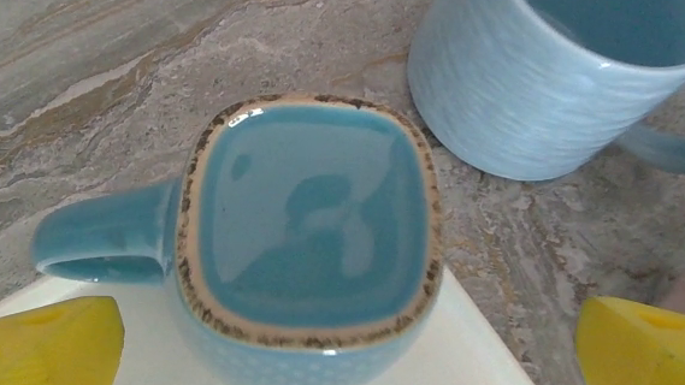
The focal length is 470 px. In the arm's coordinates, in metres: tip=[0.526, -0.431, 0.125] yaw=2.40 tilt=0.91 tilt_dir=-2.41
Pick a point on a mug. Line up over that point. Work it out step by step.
Mug: pixel (291, 244)
Going straight down, the gripper lands at: (348, 323)
Offset right in the picture ≈ -0.011 m
Offset up in the picture ≈ 0.013 m
Picture right, in the arm's axes = (cos(yaw), sin(yaw)) = (cos(2.40), sin(2.40)) = (-0.737, 0.675)
Picture up, in the arm's axes = (-sin(yaw), cos(yaw)) = (-0.675, -0.737)
Move = offset right × picture right + offset up × picture up = -0.011 × (-0.737, 0.675) + 0.013 × (-0.675, -0.737) = (-0.001, -0.017) m
Target = tip + move = (0.526, -0.431) + (-0.001, -0.017) = (0.525, -0.448) m
Length of the move = √((-0.001)² + (-0.017)²) = 0.017 m
Lined up to begin with (within 0.02 m)? 0.017 < 0.02, so yes
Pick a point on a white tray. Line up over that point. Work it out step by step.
White tray: pixel (460, 383)
Going straight down, the gripper lands at: (348, 323)
Offset right in the picture ≈ 0.053 m
Offset up in the picture ≈ -0.012 m
Picture right, in the arm's axes = (cos(yaw), sin(yaw)) = (cos(2.40), sin(2.40)) = (-0.737, 0.675)
Picture up, in the arm's axes = (-sin(yaw), cos(yaw)) = (-0.675, -0.737)
Move = offset right × picture right + offset up × picture up = 0.053 × (-0.737, 0.675) + (-0.012) × (-0.675, -0.737) = (-0.031, 0.045) m
Target = tip + move = (0.526, -0.431) + (-0.031, 0.045) = (0.495, -0.386) m
Length of the move = √((-0.031)² + 0.045²) = 0.055 m
Lined up to begin with (within 0.02 m)? 0.055 ≥ 0.02, so no
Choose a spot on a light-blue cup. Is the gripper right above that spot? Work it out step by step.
Light-blue cup: pixel (572, 16)
Going straight down, the gripper lands at: (348, 323)
Offset right in the picture ≈ 0.112 m
Offset up in the picture ≈ 0.139 m
Picture right, in the arm's axes = (cos(yaw), sin(yaw)) = (cos(2.40), sin(2.40)) = (-0.737, 0.675)
Picture up, in the arm's axes = (-sin(yaw), cos(yaw)) = (-0.675, -0.737)
Move = offset right × picture right + offset up × picture up = 0.112 × (-0.737, 0.675) + 0.139 × (-0.675, -0.737) = (-0.176, -0.027) m
Target = tip + move = (0.526, -0.431) + (-0.176, -0.027) = (0.350, -0.458) m
Length of the move = √((-0.176)² + (-0.027)²) = 0.178 m
Lined up (within 0.02 m)? 0.178 ≥ 0.02, so no
